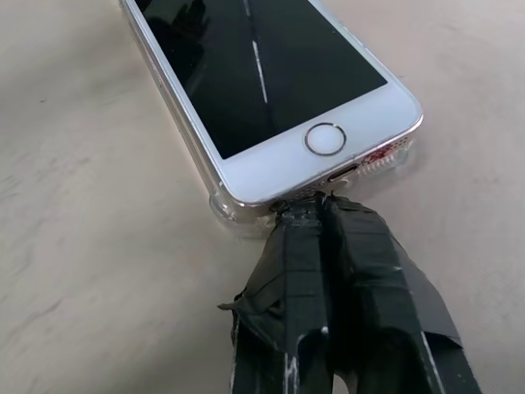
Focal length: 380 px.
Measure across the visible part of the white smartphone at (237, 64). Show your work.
Physical size ~ 6.0 cm
Edges: (169, 97), (335, 18)
Apparent size = sqrt((335 - 169)**2 + (97 - 18)**2) = 184 px
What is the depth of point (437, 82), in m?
0.13
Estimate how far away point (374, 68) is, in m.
0.12
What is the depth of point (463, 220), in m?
0.10
